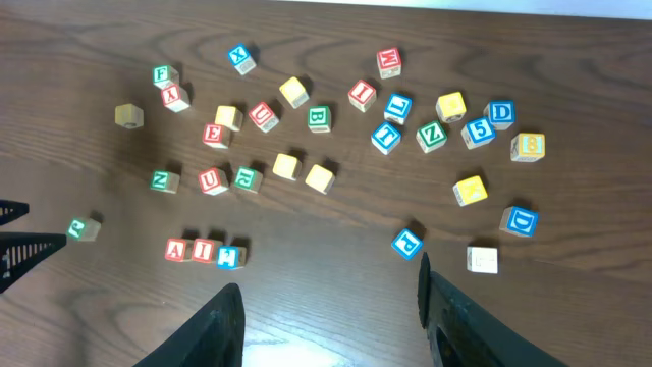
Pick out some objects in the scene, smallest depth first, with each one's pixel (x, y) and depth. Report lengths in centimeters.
1. blue letter cube: [515, 220]; 41.1 cm
2. yellow cube: [525, 147]; 42.3 cm
3. yellow cube: [469, 191]; 42.7 cm
4. blue letter cube: [406, 244]; 43.0 cm
5. blue letter cube: [501, 114]; 43.5 cm
6. green letter cube: [431, 137]; 44.7 cm
7. yellow cube: [451, 107]; 44.8 cm
8. blue letter cube: [386, 137]; 45.8 cm
9. blue letter cube: [397, 109]; 46.2 cm
10. yellow cube: [319, 178]; 46.5 cm
11. yellow cube: [286, 166]; 47.8 cm
12. green letter cube: [319, 118]; 48.0 cm
13. green letter cube: [247, 178]; 48.6 cm
14. yellow cube: [293, 91]; 49.6 cm
15. yellow cube: [230, 117]; 50.8 cm
16. green letter cube: [161, 180]; 51.1 cm
17. blue letter cube: [240, 58]; 52.3 cm
18. green letter cube: [164, 76]; 54.3 cm
19. yellow cube: [130, 116]; 54.4 cm

